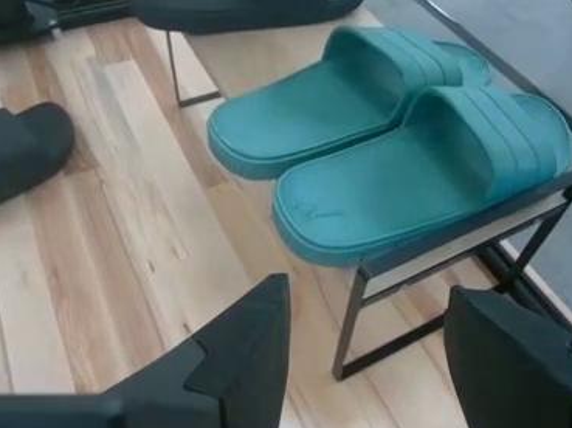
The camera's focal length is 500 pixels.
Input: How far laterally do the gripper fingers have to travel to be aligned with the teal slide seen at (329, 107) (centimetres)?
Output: left: 0.3
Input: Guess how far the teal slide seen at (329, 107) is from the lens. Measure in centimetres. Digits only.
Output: 40.9
